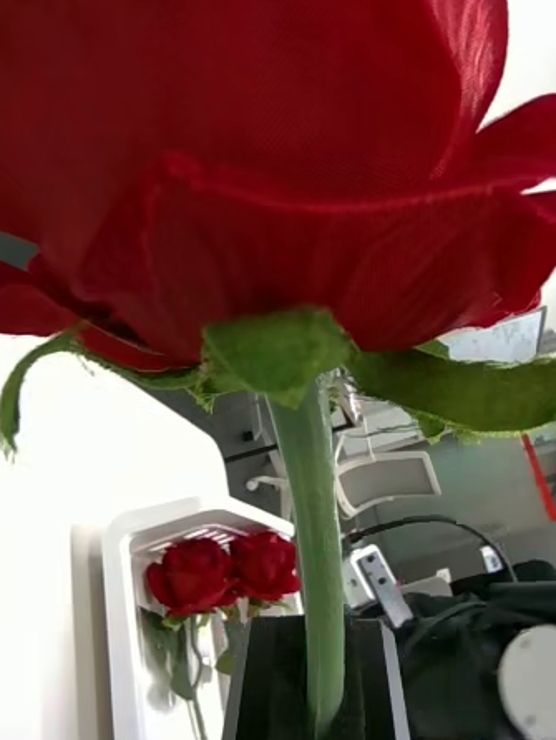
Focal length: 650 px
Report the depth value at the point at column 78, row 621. That's 55.1 centimetres.
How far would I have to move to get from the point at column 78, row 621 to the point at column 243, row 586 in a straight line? Roughly 18.2 centimetres in a straight line.
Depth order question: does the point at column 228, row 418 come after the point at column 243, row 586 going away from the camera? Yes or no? Yes
